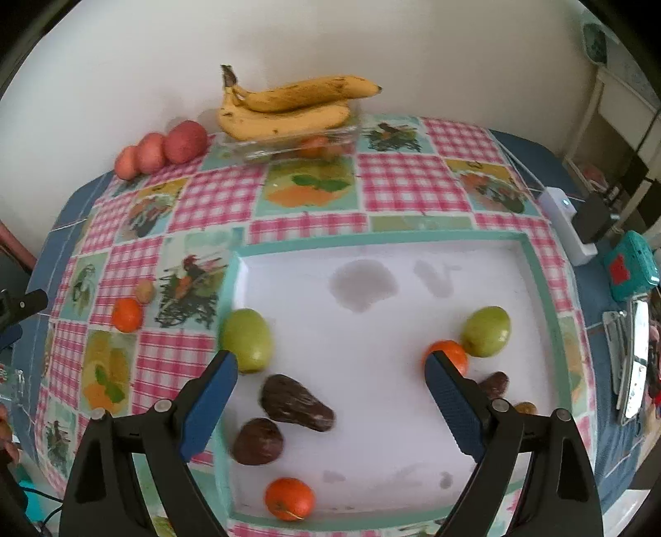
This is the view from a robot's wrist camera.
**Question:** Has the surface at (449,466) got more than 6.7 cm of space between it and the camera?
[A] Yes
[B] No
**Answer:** A

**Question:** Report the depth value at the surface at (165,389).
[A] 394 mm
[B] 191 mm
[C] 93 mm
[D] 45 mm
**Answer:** B

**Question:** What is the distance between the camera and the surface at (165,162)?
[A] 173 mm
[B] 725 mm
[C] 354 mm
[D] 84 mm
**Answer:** C

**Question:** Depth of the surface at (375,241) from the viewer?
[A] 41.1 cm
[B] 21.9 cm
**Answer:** B

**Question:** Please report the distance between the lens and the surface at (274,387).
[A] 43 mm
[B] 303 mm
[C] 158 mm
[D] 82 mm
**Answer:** C

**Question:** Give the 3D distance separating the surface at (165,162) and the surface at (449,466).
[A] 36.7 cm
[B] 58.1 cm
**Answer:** B

